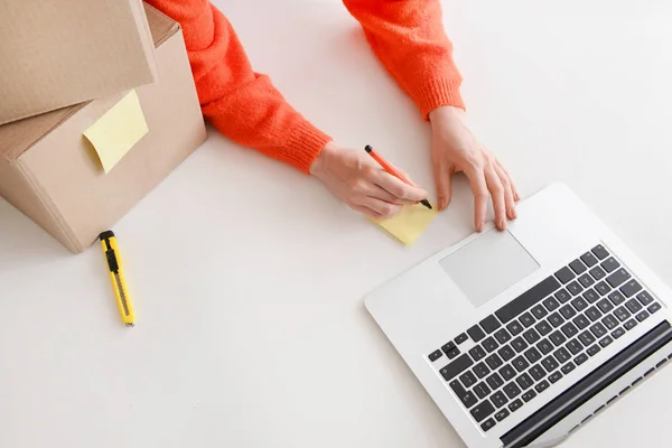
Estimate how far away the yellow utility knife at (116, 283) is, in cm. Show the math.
Edges: (105, 231), (131, 326)
Physical size across the view ≈ 12.2 cm
Size in the image = sqrt((131 - 105)^2 + (326 - 231)^2) = 98 px
Focal length ≈ 590 px
Depth = focal length * physical size / size in the image = 590 * 12.2 / 98 = 73.4 cm
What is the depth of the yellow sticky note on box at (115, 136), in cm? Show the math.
Edges: (134, 90), (105, 173)
Physical size across the view ≈ 10.0 cm
Size in the image = sqrt((134 - 105)^2 + (173 - 90)^2) = 88 px
Depth = focal length * physical size / size in the image = 590 * 10.0 / 88 = 67.0 cm
